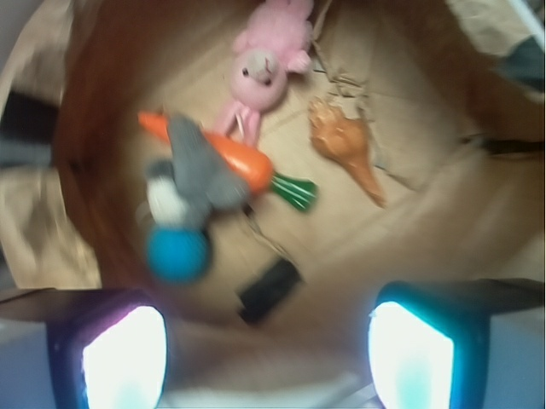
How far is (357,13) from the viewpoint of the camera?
186mm

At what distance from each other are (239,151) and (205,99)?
2.12 inches

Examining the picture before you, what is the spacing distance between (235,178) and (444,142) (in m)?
0.147

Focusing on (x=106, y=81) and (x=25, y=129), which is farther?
(x=106, y=81)

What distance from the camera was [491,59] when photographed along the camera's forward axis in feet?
0.326

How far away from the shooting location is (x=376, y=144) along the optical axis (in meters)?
0.194

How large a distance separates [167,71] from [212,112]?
0.043m

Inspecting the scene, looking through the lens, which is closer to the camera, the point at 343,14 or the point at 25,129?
the point at 25,129

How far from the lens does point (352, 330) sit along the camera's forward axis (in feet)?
0.652

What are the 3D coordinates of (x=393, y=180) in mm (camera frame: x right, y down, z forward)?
(94, -20, 195)

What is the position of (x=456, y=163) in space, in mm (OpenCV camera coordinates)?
(135, -31, 184)

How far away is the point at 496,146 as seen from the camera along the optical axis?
169 millimetres

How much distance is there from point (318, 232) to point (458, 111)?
125 millimetres

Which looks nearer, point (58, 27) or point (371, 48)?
point (58, 27)

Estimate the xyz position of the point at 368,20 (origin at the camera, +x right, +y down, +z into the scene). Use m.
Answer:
(0.076, -0.131, 0.187)

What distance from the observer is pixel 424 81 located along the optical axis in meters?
0.187

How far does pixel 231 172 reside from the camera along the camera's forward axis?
0.156 m

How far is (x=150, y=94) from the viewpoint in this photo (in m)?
0.203

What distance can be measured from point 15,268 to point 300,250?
16.3 centimetres

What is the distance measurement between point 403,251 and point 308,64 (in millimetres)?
142

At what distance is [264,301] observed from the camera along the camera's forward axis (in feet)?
0.675
